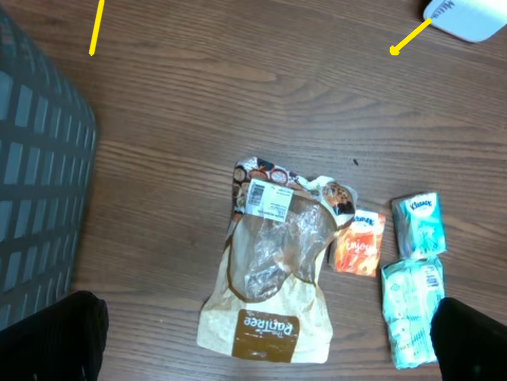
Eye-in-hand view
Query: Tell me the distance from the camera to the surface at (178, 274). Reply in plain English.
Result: The distance between the camera and the surface at (178, 274) comes out to 0.406 m.
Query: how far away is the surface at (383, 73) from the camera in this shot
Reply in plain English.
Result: Measured from the camera, the surface at (383, 73) is 0.421 m away.
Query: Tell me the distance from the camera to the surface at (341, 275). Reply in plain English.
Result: The picture puts the surface at (341, 275) at a depth of 0.415 m.
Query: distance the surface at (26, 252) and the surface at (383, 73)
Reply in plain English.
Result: From the surface at (26, 252) to the surface at (383, 73) it is 0.417 m.
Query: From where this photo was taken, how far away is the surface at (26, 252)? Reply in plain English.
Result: The surface at (26, 252) sits 0.270 m from the camera.
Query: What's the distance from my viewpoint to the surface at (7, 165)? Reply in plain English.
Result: The estimated depth of the surface at (7, 165) from the camera is 0.220 m.
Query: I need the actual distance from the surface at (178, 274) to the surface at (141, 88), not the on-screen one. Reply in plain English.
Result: Going straight from the surface at (178, 274) to the surface at (141, 88) covers 0.222 m.
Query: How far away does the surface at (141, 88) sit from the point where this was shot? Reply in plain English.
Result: In this image, the depth of the surface at (141, 88) is roughly 0.405 m.
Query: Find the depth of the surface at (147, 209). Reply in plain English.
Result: The distance from the camera to the surface at (147, 209) is 0.405 m.
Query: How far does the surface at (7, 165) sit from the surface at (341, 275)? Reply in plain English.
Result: The surface at (341, 275) and the surface at (7, 165) sit about 0.348 m from each other.
